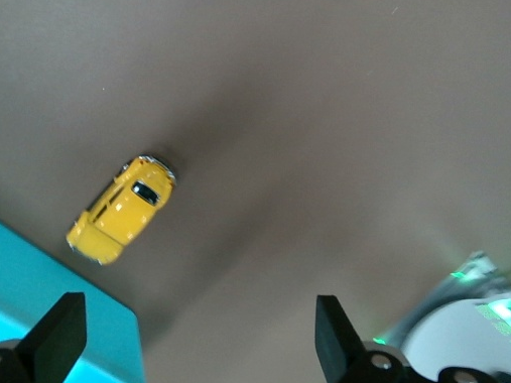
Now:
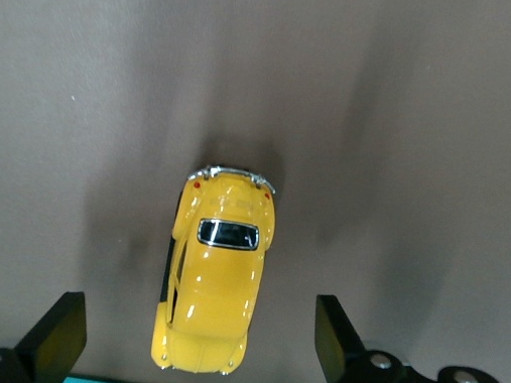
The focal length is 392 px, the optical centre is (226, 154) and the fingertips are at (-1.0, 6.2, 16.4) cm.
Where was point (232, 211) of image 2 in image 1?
[151, 182]
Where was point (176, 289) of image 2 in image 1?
[106, 206]
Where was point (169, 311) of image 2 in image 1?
[93, 216]
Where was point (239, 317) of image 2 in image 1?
[126, 236]
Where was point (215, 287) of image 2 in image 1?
[123, 216]
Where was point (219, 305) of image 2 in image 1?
[118, 226]
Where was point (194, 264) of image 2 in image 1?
[121, 199]
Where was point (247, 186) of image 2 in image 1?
[164, 175]
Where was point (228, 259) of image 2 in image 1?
[138, 204]
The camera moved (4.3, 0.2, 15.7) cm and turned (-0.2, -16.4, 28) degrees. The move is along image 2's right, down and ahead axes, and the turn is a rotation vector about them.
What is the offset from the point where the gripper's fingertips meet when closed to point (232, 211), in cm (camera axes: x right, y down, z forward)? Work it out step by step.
Same point in image 1: (151, 182)
Lens distortion: small
With the camera's turn undone = (151, 182) rotated by (0.2, 16.4, -28) degrees = (281, 185)
Disparity in x = 281 - 232 = 49 px
Pixels from centre = 281 - 226 = 55 px
Depth = (focal length · move right - pixels from centre · move ahead) / disparity = (392 · 4.3 - 55 · 15.7) / 49 = (1685.6 - 863.5) / 49 = 822.1 / 49 = 16.8 cm
Right of the camera = (x - centre x) · depth / focal length = (232 - 226) · 16.8 / 392 = 0.3 cm
Down from the camera = (y - centre y) · depth / focal length = (211 - 154) · 16.8 / 392 = 2.4 cm
From the fingertips = (right, down, depth) - fingertips = (0.3, 2.4, 16.8) - (-1.0, 6.2, 16.4) = (1.3, -3.8, 0.4) cm
Would the fingertips close on that exact spot? no
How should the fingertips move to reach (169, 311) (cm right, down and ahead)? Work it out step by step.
Same point in image 1: (93, 216)
Lens distortion: small
With the camera's turn undone = (93, 216) rotated by (0.2, 16.4, -28) degrees = (248, 239)
Disparity in x = 248 - 169 = 79 px
Pixels from centre = 248 - 226 = 22 px
Depth = (focal length · move right - pixels from centre · move ahead) / disparity = (392 · 4.3 - 22 · 15.7) / 79 = (1685.6 - 345.4) / 79 = 1340.2 / 79 = 17.0 cm
Right of the camera = (x - centre x) · depth / focal length = (169 - 226) · 17.0 / 392 = -2.5 cm
Down from the camera = (y - centre y) · depth / focal length = (311 - 154) · 17.0 / 392 = 6.8 cm
From the fingertips = (right, down, depth) - fingertips = (-2.5, 6.8, 17.0) - (-1.0, 6.2, 16.4) = (-1.5, 0.6, 0.6) cm
Would the fingertips close on that exact spot? maybe
